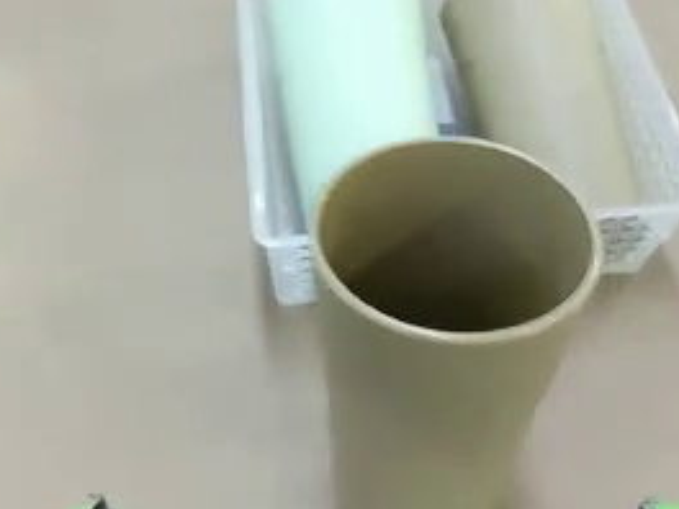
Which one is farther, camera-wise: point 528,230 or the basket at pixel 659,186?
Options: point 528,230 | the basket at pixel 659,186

the basket at pixel 659,186

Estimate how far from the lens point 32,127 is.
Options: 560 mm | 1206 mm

560 mm

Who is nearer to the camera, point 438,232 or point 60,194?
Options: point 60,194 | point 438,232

point 438,232

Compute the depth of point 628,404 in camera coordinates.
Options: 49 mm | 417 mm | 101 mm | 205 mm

417 mm

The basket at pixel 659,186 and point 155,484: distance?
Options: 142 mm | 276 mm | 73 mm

276 mm

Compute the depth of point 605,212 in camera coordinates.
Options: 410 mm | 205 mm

410 mm

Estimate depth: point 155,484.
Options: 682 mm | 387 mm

387 mm

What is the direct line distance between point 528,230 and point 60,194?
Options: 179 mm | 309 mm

309 mm

